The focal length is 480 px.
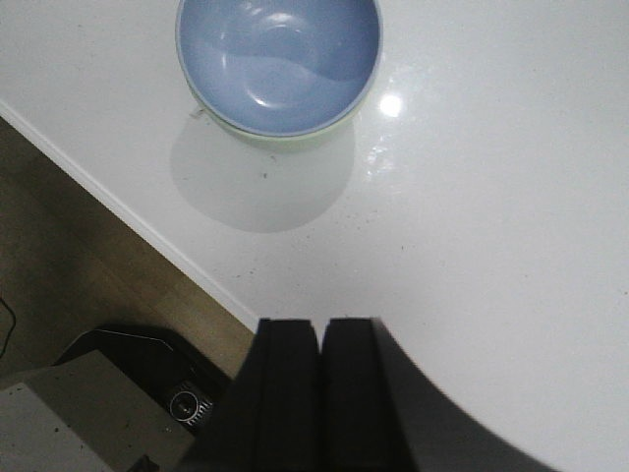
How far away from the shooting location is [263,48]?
391mm

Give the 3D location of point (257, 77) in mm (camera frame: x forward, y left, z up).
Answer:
(395, 44, 120)

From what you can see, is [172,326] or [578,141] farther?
[172,326]

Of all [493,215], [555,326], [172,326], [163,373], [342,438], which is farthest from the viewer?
[172,326]

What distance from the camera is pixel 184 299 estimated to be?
1065mm

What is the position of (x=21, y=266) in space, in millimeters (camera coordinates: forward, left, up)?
(1085, 644, -94)

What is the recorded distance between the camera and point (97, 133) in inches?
14.91

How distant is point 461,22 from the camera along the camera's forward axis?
417mm

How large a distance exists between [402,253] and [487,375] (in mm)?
99

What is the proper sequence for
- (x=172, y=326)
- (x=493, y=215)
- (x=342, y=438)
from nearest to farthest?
(x=342, y=438), (x=493, y=215), (x=172, y=326)

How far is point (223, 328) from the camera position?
1047 millimetres

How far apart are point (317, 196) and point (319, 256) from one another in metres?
0.05

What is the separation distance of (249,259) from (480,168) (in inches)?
7.45

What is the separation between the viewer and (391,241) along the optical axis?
35.5 centimetres

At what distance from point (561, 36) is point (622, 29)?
5.5cm

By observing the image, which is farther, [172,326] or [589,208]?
[172,326]

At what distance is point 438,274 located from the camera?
34.8cm

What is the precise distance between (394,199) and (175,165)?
0.17 metres

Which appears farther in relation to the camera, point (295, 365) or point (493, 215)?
point (493, 215)

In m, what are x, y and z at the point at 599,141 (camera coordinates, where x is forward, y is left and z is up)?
(0.383, -0.226, 0.065)

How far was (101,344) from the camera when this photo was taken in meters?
0.92

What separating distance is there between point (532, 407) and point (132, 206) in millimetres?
312

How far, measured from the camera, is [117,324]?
104.9 centimetres
